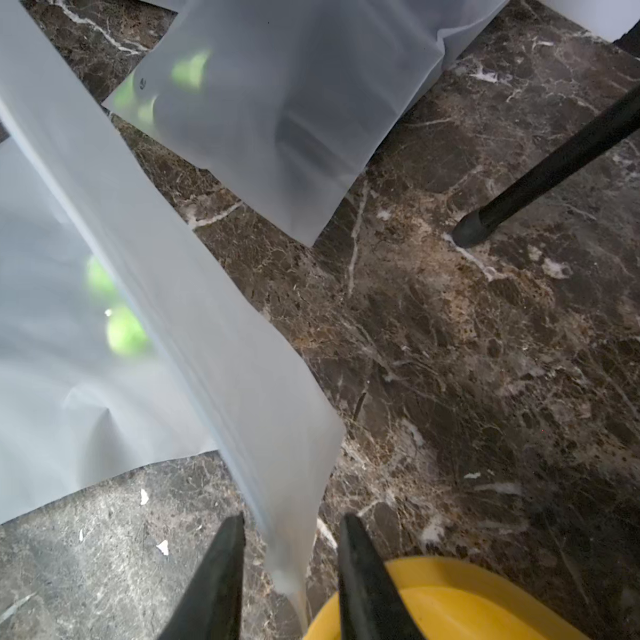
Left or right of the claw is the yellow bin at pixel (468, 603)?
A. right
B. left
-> A
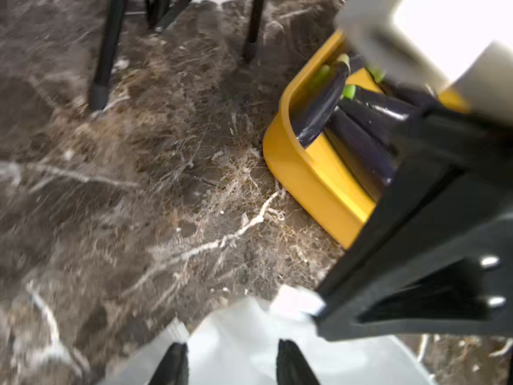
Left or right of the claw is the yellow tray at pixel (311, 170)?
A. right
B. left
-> A
